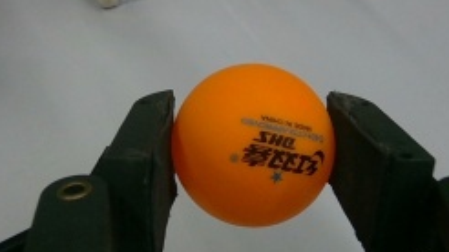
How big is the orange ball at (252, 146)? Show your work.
Physical size ≈ 3.1 cm
Edges: (252, 64), (252, 225)
Apparent size = 225 − 64 = 161 px
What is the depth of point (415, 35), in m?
0.297
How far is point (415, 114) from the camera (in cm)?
25.3
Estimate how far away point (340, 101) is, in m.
0.086
